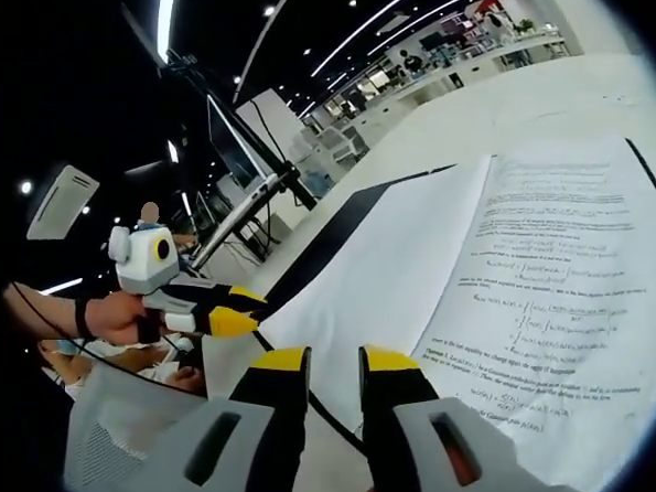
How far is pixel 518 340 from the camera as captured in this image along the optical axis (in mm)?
81

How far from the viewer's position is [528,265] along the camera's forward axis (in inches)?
4.08

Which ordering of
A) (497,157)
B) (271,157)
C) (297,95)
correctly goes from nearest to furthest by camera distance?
(497,157) < (271,157) < (297,95)

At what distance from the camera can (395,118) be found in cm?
218.9

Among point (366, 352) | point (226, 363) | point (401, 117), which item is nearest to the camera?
point (366, 352)

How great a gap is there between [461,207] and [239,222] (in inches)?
16.12

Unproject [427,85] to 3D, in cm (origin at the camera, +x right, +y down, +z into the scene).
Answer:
(101.0, -164.7, 181.6)

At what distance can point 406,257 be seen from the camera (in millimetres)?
203

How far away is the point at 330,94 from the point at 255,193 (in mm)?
5437

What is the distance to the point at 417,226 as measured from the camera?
0.226 meters

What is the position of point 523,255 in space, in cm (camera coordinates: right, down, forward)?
(12.5, 0.6, 11.1)

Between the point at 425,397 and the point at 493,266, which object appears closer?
the point at 425,397

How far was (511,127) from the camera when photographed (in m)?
0.236

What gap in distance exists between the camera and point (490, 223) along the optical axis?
5.97 inches

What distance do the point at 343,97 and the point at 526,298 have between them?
560.0cm

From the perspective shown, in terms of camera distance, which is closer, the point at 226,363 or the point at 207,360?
the point at 226,363

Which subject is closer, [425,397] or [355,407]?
[425,397]

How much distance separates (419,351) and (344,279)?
135 millimetres

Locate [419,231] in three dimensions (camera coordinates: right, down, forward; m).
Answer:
(0.090, -0.015, 0.218)

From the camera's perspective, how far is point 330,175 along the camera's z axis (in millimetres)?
3633

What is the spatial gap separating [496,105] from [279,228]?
177.1 centimetres

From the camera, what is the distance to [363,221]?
333mm

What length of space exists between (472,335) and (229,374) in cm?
28.7
